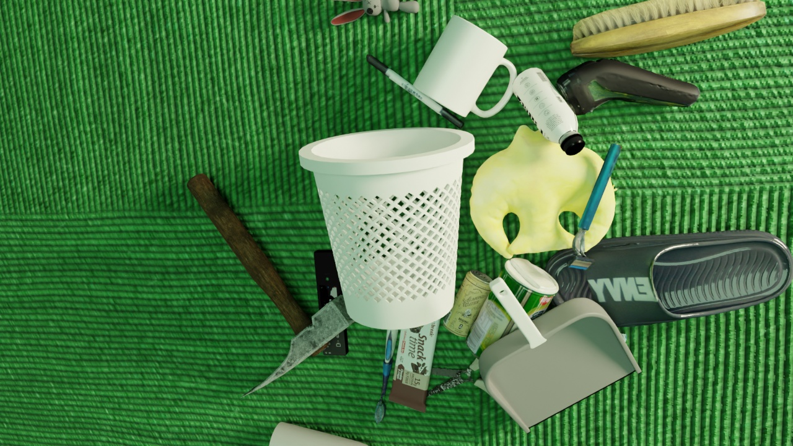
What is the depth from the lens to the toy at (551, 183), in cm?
66.6
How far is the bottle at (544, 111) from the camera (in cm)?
63.6
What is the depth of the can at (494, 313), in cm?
68.2
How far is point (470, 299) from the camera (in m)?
0.71
